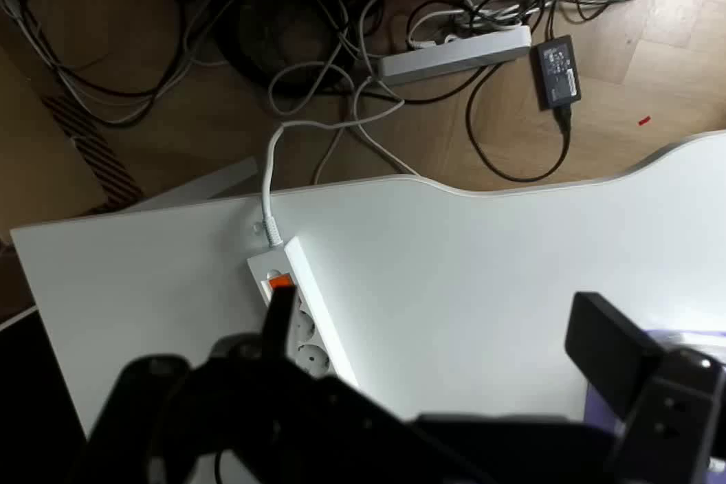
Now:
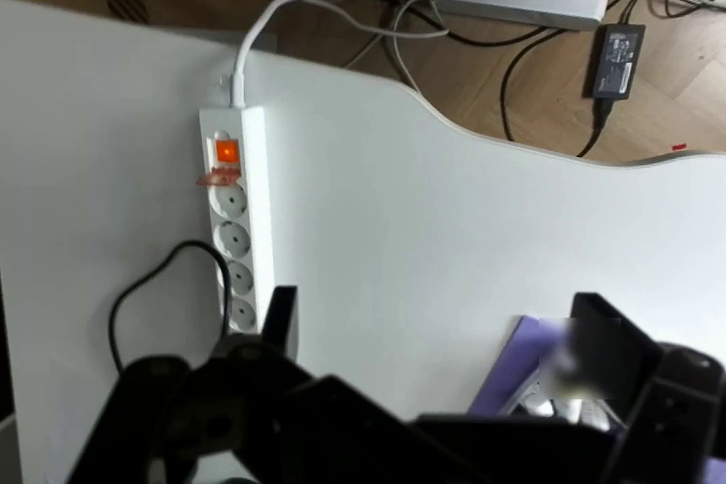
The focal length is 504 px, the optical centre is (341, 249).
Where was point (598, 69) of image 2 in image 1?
[545, 83]
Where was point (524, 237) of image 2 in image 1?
[563, 263]
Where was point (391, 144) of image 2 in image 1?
[417, 227]
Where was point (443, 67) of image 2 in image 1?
[409, 131]
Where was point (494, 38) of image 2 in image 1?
[444, 91]
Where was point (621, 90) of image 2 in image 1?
[572, 93]
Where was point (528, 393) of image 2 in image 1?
hidden
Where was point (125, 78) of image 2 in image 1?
[169, 254]
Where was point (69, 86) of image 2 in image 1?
[122, 278]
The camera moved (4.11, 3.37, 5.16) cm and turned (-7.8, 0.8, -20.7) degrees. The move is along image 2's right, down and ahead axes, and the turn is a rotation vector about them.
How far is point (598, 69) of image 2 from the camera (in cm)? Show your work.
Same point in image 1: (545, 83)
Lens distortion: small
Corrected for the turn = (545, 83) rotated by (7.8, -0.8, 20.7) degrees = (606, 93)
Shift in y = 93 − 69 = 24 px
Pixels from centre = 93 − 249 = -156 px
Depth = (focal length × move down − pixels from centre × move ahead) / shift = (504 × 3.37 − (-156) × 5.16) / 24 = (1698.48 − (-804.96)) / 24 = 2503.44 / 24 = 104.3 cm
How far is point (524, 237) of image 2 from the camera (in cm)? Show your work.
Same point in image 1: (563, 263)
Lens distortion: small
Corrected for the turn = (563, 263) rotated by (7.8, -0.8, 20.7) degrees = (547, 272)
Shift in y = 272 − 237 = 35 px
Pixels from centre = 272 − 249 = 23 px
Depth = (focal length × move down − pixels from centre × move ahead) / shift = (504 × 3.37 − 23 × 5.16) / 35 = (1698.48 − 118.68) / 35 = 1579.8 / 35 = 45.1 cm
